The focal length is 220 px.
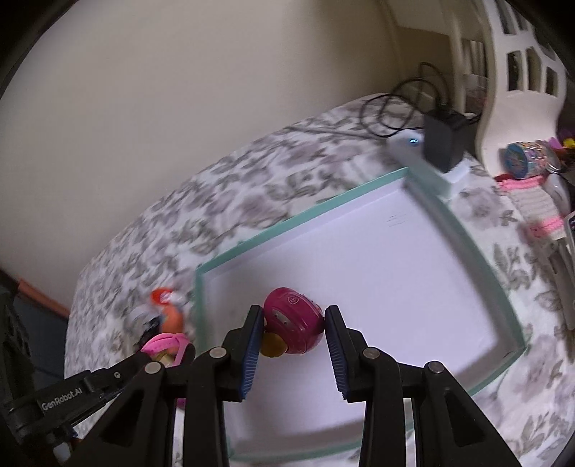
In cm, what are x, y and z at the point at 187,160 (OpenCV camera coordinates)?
(-24.8, -22.1, 45.0)

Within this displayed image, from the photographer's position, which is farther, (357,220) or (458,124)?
(357,220)

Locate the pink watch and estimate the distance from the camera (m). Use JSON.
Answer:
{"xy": [165, 343], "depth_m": 0.152}

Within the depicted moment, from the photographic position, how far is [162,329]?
0.842 ft

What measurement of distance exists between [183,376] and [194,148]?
50.3 cm

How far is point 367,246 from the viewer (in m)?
0.223

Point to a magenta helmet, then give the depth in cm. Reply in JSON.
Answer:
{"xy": [293, 325], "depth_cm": 10.7}

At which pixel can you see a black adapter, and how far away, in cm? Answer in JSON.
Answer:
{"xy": [442, 140], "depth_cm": 16.5}

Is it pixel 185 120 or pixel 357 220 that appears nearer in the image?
pixel 357 220

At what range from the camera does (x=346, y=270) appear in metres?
0.219

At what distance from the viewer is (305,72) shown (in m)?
0.350

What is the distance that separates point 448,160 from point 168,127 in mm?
522

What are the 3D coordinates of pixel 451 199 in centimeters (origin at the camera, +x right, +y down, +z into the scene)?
(19.1, -6.4, 20.8)

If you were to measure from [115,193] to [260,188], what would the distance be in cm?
47.0

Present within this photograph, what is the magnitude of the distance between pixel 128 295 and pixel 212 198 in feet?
0.891

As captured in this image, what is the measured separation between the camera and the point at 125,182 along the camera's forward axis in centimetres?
44.8

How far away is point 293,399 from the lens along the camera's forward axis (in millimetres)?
175

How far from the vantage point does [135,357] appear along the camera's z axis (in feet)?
0.432

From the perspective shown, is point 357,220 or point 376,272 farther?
point 357,220

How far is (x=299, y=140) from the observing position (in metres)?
0.367
